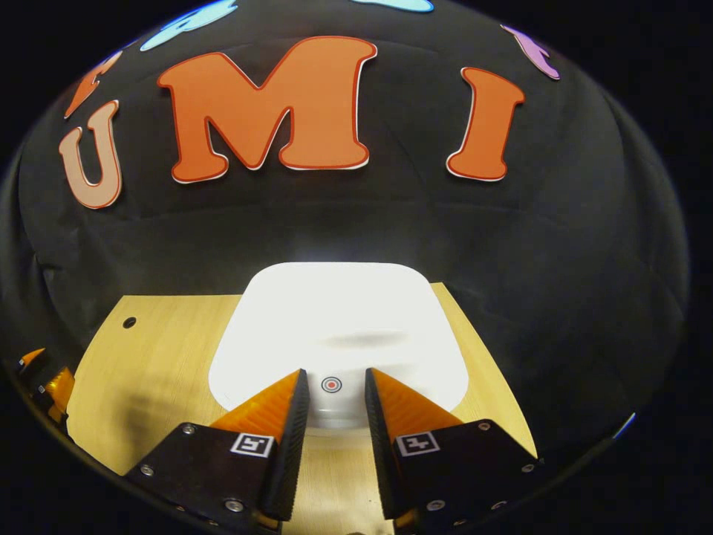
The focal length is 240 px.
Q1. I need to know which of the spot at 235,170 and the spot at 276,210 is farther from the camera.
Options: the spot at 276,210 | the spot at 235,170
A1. the spot at 276,210

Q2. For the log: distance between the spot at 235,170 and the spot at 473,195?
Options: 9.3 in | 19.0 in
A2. 19.0 in

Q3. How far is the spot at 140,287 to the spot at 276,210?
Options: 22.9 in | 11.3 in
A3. 22.9 in

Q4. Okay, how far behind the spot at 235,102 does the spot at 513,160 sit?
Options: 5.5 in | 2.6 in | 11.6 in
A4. 5.5 in

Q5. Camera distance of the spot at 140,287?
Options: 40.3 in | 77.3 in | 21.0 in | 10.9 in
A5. 21.0 in

